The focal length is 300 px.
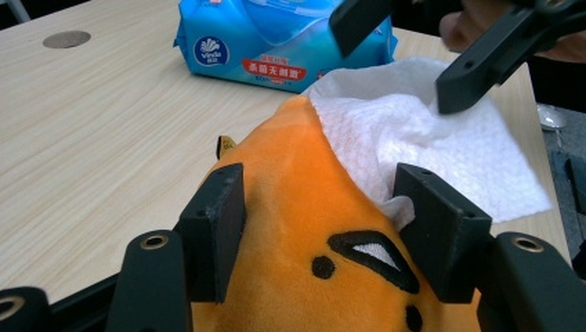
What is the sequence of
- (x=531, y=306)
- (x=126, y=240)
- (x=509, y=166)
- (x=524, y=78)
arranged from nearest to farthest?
1. (x=531, y=306)
2. (x=509, y=166)
3. (x=126, y=240)
4. (x=524, y=78)

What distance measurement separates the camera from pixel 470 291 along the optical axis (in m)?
0.073

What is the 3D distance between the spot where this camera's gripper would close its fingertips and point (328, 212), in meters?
0.028

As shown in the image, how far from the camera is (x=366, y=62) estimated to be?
260 millimetres

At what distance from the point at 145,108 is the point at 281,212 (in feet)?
0.779

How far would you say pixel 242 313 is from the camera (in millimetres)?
73

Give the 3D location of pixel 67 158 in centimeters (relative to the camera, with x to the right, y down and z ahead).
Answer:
(-17.2, -0.6, 22.6)

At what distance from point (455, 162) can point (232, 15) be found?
232mm

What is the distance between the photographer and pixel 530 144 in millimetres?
263

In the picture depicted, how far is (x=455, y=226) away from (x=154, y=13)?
0.484m

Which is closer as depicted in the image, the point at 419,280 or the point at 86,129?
the point at 419,280

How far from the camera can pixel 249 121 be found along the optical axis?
265mm

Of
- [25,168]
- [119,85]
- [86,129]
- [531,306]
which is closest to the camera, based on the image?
[531,306]

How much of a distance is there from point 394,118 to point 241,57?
21.2 centimetres

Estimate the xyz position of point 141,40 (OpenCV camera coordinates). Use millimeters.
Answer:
(-185, -153, 364)

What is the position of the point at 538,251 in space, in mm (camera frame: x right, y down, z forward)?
(51, 18, 62)

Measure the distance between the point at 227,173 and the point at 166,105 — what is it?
0.221 m

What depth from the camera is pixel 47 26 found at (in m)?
0.378

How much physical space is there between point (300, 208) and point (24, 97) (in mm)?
323

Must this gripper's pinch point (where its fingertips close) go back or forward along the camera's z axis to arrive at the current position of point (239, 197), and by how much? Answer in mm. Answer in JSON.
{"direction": "back", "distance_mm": 27}

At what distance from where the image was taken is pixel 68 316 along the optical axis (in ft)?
0.186

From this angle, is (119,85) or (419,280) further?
(119,85)

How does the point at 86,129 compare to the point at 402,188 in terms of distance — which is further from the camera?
the point at 86,129

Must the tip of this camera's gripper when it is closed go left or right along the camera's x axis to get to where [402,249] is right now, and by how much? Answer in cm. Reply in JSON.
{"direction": "right", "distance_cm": 2.2}

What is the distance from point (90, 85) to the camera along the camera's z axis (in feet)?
0.963

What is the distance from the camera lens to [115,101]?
27.7 cm

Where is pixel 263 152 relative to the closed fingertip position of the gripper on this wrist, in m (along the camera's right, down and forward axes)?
(-0.019, -0.012, -0.015)
